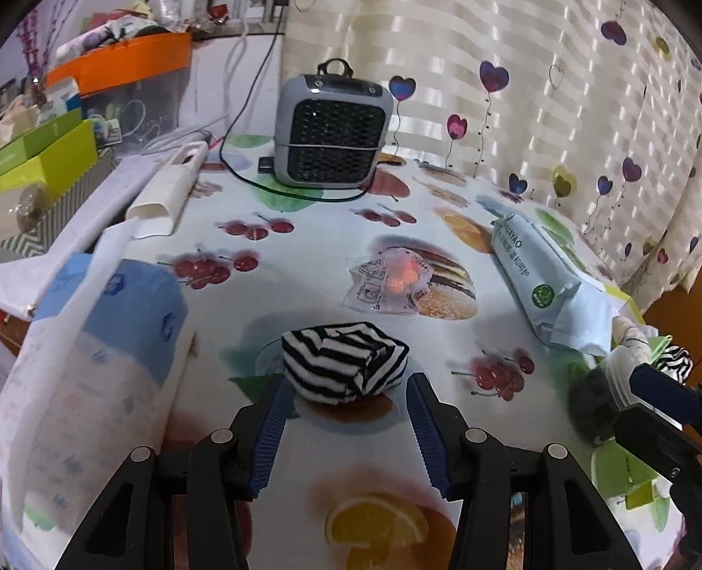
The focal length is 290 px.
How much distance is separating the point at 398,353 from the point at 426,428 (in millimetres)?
74

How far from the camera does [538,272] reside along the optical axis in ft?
0.759

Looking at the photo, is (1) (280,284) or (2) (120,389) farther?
(1) (280,284)

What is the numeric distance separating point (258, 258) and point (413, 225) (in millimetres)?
171

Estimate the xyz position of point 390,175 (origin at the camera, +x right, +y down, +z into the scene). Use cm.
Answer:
(5.8, -16.0, 39.6)

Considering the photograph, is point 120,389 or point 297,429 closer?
point 120,389

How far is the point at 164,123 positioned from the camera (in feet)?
1.347

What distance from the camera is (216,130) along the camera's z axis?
0.472m

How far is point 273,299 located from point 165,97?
0.508m

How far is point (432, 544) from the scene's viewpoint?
103 millimetres

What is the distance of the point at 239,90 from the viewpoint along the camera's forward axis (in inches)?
16.73

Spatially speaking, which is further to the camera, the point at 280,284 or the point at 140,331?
the point at 280,284

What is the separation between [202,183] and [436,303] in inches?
11.41

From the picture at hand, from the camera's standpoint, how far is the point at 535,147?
0.452m

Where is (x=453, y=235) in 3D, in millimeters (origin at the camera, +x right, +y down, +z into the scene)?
(116, -57, 310)

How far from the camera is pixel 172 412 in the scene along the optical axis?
129 mm

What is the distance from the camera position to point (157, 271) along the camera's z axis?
0.121 meters
